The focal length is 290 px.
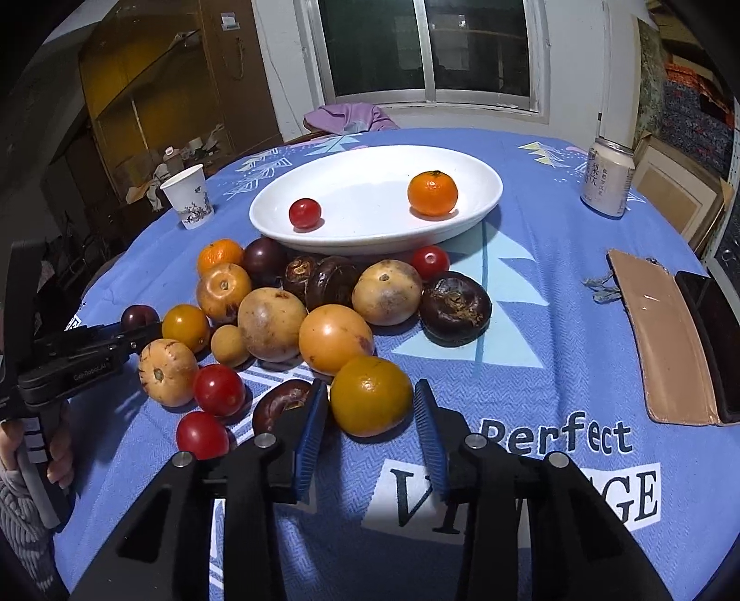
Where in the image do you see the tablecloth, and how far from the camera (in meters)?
[531, 333], 0.156 meters

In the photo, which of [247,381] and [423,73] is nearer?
[247,381]

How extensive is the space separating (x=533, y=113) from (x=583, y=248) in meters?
1.314

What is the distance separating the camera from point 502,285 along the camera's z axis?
0.189 metres

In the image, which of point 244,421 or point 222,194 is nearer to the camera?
point 244,421

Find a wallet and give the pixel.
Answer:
[656,337]

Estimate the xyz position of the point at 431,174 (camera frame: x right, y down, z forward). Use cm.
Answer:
(5.2, -12.4, 22.5)

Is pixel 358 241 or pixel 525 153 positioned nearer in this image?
pixel 358 241

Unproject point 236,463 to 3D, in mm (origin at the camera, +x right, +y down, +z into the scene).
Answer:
(-38, 41, 66)

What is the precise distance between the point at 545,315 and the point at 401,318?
3.87 inches

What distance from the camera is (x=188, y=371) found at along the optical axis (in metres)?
0.144

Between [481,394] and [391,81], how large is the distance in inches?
62.44

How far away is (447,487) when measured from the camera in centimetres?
6.4

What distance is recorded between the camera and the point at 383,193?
0.300m

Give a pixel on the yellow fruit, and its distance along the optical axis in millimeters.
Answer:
(371, 396), 112 millimeters

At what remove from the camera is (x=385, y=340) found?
6.76 inches

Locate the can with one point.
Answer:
[606,178]

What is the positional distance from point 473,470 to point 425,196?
0.215m

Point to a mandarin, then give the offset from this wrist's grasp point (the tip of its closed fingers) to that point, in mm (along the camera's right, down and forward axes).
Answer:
(432, 193), offset (51, -140, 94)

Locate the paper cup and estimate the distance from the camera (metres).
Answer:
[188, 197], 0.317 metres

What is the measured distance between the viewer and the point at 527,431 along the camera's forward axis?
0.381ft

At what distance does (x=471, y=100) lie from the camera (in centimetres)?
105.6

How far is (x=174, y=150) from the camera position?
0.928 meters
